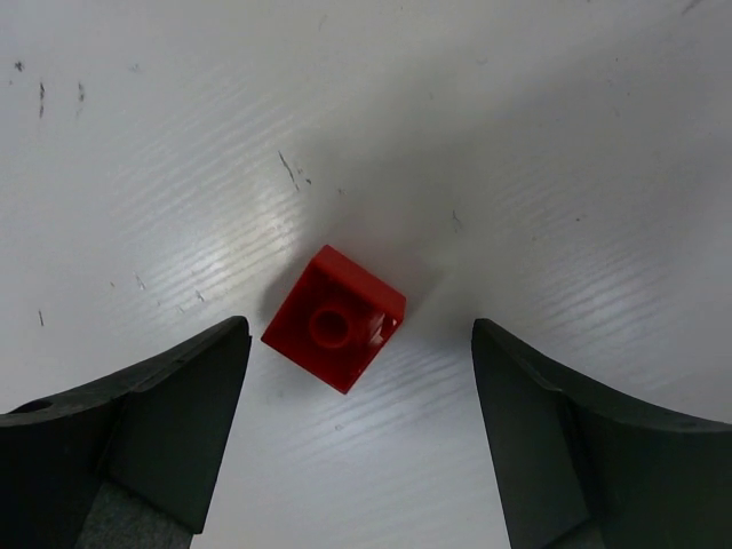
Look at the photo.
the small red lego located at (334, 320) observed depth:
141 mm
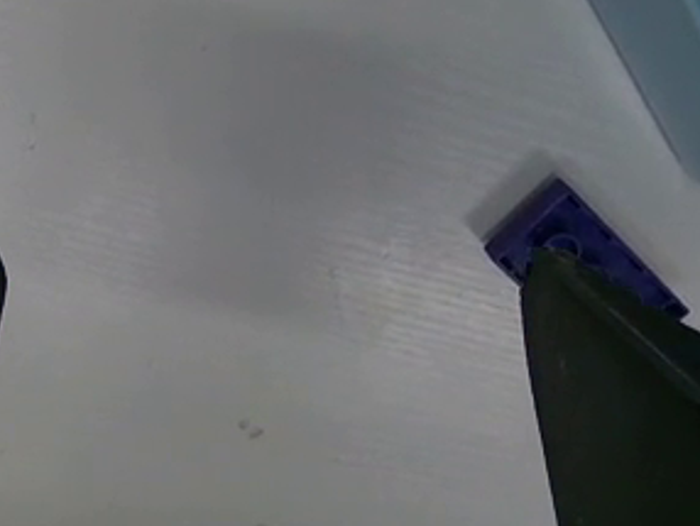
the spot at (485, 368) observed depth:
321 mm
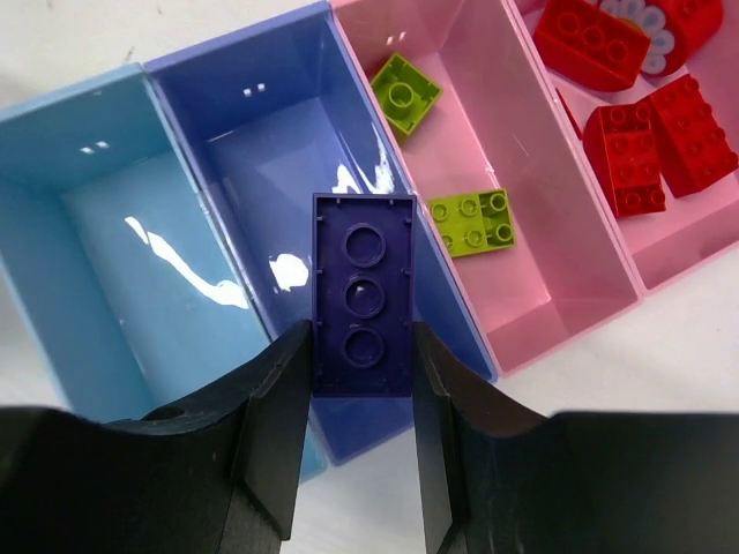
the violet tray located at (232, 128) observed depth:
236 mm
